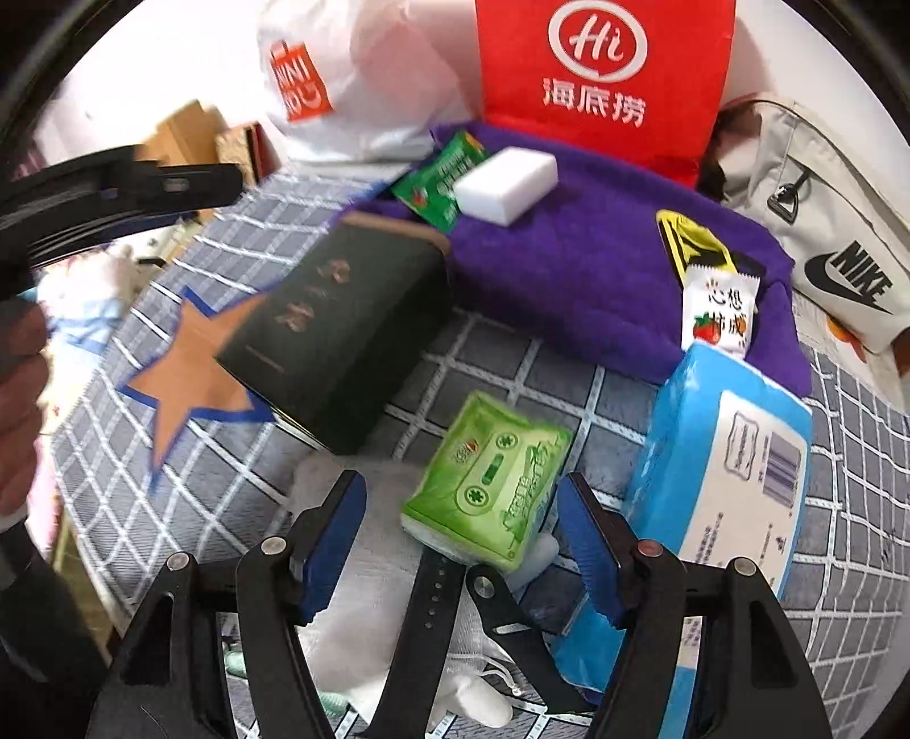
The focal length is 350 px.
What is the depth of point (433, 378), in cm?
20.2
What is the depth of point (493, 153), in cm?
29.7
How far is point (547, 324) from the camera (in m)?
0.190
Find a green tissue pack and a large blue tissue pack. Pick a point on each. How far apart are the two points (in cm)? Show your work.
Green tissue pack: at (482, 498), depth ≈ 13.3 cm
Large blue tissue pack: at (718, 483), depth ≈ 10.7 cm
Gap across the image ≈ 9.3 cm
Depth gap = 13.3 − 10.7 = 2.6 cm
Straight-line distance = √(gap across the image² + depth gap²) = √(9.3² + 2.6²) = 9.7 cm
